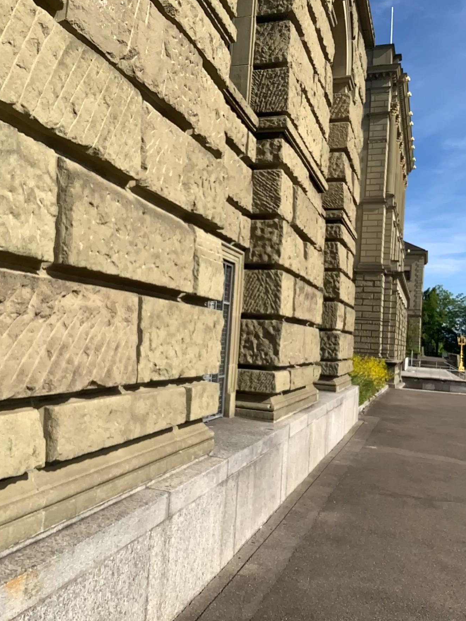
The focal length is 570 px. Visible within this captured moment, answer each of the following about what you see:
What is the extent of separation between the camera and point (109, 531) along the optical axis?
241 centimetres

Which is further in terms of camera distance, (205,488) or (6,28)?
(205,488)

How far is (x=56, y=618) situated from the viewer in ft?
6.72

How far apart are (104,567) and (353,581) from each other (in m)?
2.01

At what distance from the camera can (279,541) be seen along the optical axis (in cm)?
426

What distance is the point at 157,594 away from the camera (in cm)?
288

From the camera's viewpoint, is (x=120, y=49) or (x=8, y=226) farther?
(x=120, y=49)

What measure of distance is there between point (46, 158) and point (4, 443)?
1056 mm

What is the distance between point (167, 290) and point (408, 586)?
247cm

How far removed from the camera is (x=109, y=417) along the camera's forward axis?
2.61 metres

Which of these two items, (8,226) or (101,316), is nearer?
(8,226)

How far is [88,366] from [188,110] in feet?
5.96

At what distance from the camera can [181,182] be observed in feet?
11.0

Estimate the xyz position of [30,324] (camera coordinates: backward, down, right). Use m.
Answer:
(-2.04, 0.05, -0.73)

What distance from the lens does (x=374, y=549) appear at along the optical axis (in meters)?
4.25

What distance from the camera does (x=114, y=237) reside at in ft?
8.59

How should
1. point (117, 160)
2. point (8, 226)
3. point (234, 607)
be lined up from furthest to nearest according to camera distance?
1. point (234, 607)
2. point (117, 160)
3. point (8, 226)

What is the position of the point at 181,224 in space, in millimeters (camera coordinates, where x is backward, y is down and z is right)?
(-3395, -515, -310)

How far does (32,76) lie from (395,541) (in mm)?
4048

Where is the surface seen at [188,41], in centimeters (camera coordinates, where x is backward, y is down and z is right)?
(-344, -162, -27)

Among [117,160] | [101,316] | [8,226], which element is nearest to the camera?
[8,226]

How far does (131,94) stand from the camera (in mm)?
2748

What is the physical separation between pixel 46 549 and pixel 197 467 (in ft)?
4.99
